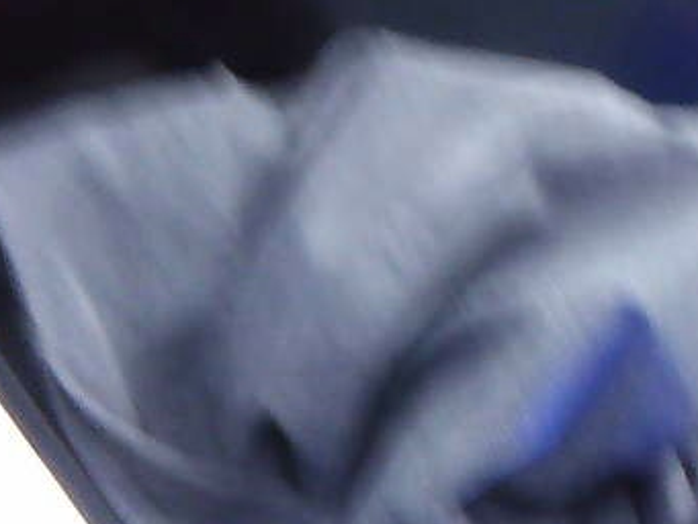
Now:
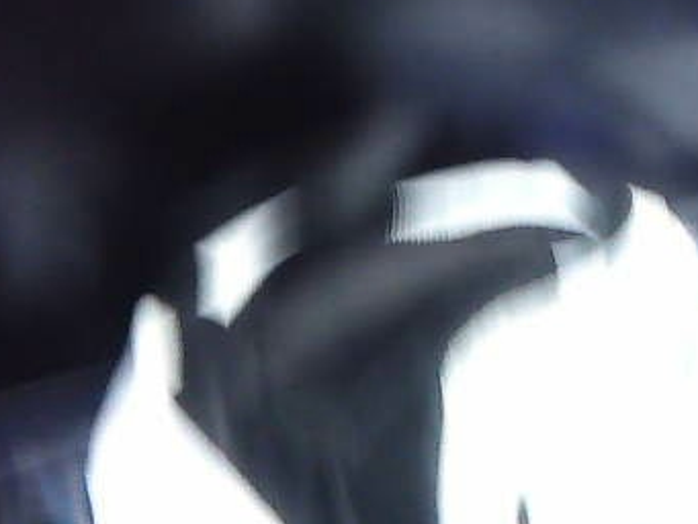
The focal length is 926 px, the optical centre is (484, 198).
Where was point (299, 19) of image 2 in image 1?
out of view
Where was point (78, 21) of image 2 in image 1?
out of view
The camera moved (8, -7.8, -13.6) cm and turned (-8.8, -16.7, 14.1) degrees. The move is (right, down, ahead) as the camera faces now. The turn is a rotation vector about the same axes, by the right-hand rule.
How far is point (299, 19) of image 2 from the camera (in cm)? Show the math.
Same point in image 1: out of view, so can't triangulate
Depth by eye ≈ 48.1 cm
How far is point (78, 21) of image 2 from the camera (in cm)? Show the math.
Same point in image 1: out of view, so can't triangulate
Depth by eye ≈ 42.6 cm
